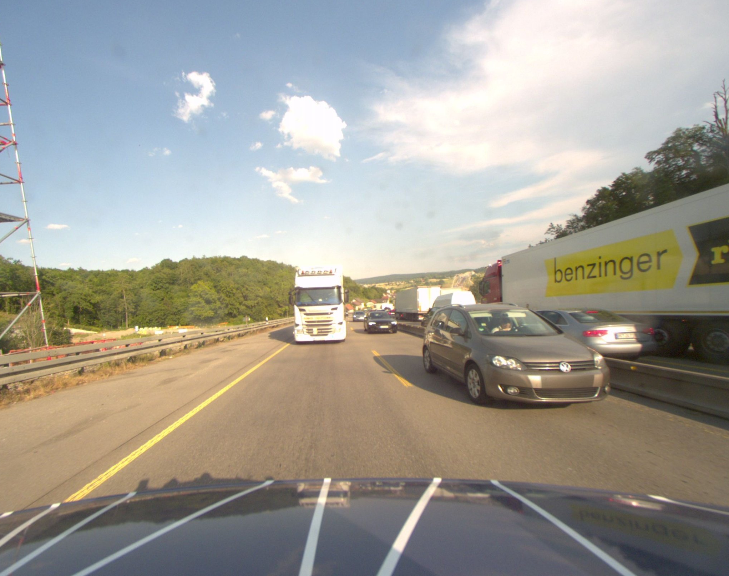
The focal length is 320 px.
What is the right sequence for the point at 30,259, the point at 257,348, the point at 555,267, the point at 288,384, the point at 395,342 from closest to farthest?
the point at 288,384
the point at 30,259
the point at 555,267
the point at 257,348
the point at 395,342

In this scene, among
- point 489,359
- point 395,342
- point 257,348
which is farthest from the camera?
point 395,342

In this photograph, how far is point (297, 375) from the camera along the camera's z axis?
824 cm

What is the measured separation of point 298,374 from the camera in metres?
8.41

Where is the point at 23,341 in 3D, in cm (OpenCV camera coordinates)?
(-5771, 881, 4815)

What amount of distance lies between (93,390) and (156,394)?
1966 mm

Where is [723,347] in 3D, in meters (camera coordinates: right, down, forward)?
(7.89, 1.36, 8.09)

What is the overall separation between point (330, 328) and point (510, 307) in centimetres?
875

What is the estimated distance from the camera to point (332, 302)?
53.6 ft

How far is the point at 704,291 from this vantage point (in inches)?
332

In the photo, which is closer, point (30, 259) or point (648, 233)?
point (30, 259)

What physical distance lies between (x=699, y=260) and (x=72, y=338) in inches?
3041

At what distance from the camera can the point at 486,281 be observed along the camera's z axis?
19.3 m

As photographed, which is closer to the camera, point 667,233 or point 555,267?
point 667,233

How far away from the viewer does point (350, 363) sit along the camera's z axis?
10100 millimetres

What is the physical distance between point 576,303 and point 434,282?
79.9ft

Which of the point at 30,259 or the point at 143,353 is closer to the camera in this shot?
the point at 30,259

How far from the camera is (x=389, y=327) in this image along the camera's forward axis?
21.8 m

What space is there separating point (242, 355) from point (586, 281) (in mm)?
12558

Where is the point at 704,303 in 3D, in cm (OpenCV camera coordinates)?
(771, 41, 841)

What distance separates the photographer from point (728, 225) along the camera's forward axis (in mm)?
7962

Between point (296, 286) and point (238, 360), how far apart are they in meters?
4.92

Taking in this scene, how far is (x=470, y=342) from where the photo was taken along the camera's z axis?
20.2 feet
